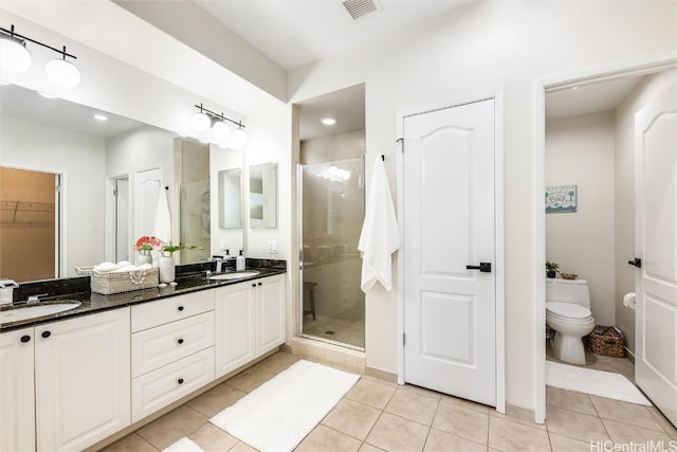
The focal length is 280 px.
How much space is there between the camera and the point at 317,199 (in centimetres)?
285

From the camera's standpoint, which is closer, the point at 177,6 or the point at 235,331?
the point at 177,6

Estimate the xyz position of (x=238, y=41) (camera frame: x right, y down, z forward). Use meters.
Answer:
(-0.83, -1.53, 2.29)

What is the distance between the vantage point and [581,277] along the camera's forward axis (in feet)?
10.2

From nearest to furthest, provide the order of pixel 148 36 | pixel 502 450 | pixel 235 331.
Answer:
pixel 502 450, pixel 148 36, pixel 235 331

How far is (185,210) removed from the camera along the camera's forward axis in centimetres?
262

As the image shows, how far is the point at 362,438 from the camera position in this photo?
1.64 m

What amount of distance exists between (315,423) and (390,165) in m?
1.92

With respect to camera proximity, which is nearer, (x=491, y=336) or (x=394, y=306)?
(x=491, y=336)

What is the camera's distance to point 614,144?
3.00 meters

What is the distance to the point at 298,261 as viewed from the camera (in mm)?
2863

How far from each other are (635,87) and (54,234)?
16.0 ft

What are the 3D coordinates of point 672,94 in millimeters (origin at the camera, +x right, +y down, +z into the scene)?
(2118, -832, 1754)

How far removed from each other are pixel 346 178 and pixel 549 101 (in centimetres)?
224

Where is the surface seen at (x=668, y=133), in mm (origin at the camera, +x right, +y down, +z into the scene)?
(2125, -593, 1782)

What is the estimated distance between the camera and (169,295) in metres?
1.81

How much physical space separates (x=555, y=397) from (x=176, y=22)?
375 cm

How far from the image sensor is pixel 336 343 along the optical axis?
8.70ft

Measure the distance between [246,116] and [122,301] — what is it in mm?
2268

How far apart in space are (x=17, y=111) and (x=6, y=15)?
1.73ft

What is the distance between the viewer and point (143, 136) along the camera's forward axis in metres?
2.25

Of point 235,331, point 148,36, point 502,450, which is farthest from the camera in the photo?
point 235,331

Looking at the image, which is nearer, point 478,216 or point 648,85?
point 478,216
